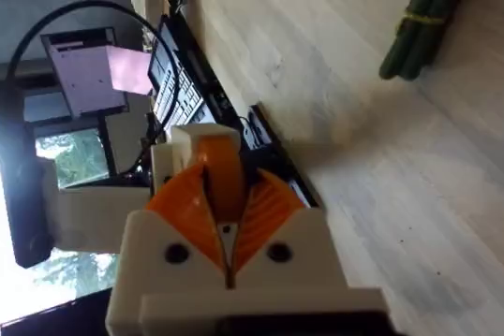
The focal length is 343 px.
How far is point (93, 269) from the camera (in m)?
3.162
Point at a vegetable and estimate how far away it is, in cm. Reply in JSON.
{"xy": [419, 42], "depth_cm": 23.7}
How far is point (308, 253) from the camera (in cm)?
13.2
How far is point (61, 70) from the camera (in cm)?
193.2
